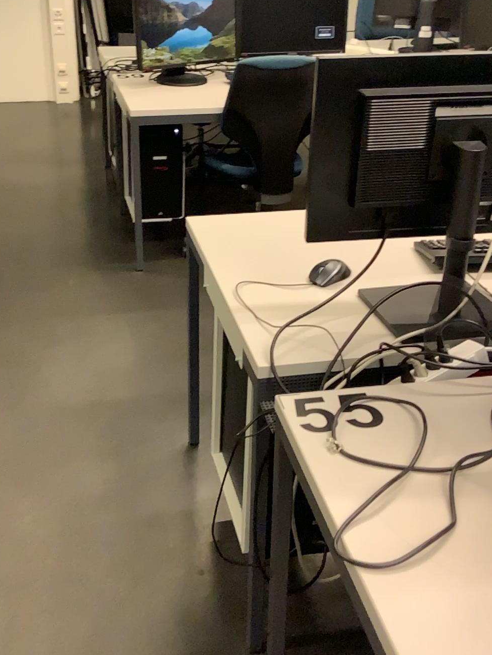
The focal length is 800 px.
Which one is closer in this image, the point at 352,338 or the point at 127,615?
the point at 352,338

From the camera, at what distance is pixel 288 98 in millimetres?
3156

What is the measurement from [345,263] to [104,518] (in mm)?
943

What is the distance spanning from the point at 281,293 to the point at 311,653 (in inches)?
30.9

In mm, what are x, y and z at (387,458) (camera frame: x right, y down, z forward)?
(211, 196, 1226)

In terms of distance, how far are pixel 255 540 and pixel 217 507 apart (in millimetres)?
619

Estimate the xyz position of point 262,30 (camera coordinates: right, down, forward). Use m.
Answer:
(0.08, -1.45, 3.83)

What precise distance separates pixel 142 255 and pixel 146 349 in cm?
86

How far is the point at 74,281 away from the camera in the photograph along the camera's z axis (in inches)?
135

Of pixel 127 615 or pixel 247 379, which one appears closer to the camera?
pixel 247 379

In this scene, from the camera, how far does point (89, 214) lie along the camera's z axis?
4197 millimetres

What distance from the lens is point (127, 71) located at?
3832 mm

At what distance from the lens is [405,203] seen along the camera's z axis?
60.0 inches

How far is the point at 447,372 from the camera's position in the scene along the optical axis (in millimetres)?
1470

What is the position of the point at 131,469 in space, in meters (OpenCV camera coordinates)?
(-0.33, 0.41, 2.33)

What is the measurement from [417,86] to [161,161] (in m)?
2.30

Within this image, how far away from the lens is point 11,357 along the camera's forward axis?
113 inches

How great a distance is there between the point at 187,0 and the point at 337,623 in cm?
285

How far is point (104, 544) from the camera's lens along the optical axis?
2.06m

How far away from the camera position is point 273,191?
3.33m
